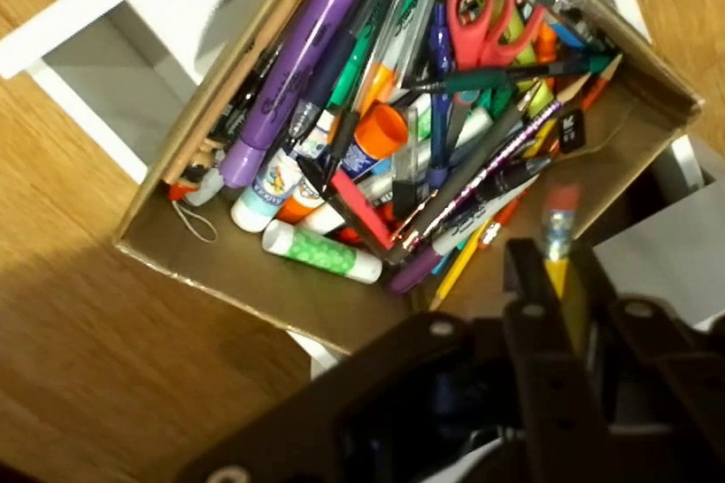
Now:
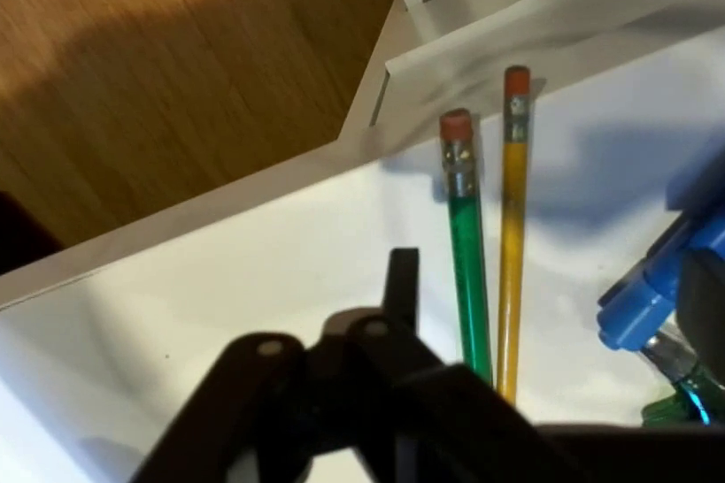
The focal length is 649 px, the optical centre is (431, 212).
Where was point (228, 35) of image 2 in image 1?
hidden
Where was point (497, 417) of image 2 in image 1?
on the gripper
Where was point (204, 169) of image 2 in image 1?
[138, 369]
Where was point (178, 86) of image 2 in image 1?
[98, 306]
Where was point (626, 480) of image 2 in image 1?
on the gripper
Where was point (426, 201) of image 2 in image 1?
out of view
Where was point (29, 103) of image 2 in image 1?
out of view
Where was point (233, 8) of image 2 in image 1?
hidden
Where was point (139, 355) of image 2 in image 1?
out of view
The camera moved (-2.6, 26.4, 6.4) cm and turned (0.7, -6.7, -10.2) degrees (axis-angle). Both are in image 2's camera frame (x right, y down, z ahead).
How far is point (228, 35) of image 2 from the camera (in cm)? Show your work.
In image 1: hidden, so can't triangulate
Estimated depth ≈ 93.2 cm
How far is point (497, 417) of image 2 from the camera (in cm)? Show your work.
In image 1: it moves with the camera, so can't triangulate
Estimated depth ≈ 8.9 cm
